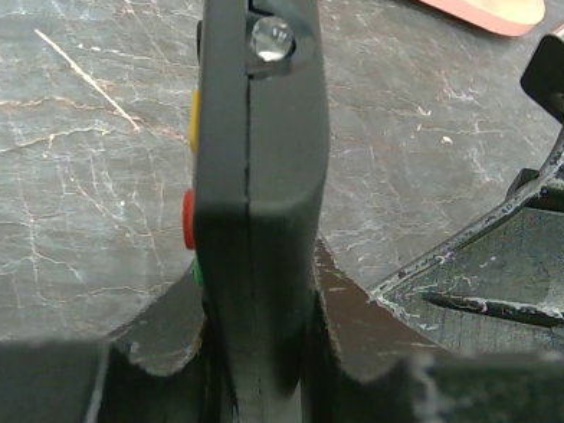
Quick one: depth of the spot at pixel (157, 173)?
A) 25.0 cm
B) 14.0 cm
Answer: A) 25.0 cm
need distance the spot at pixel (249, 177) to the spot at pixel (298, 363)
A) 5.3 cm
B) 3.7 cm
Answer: A) 5.3 cm
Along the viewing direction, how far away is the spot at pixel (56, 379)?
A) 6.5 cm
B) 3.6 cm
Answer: B) 3.6 cm
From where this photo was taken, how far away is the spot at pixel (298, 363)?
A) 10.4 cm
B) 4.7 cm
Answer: A) 10.4 cm
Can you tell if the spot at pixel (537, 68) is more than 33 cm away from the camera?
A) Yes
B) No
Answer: B) No
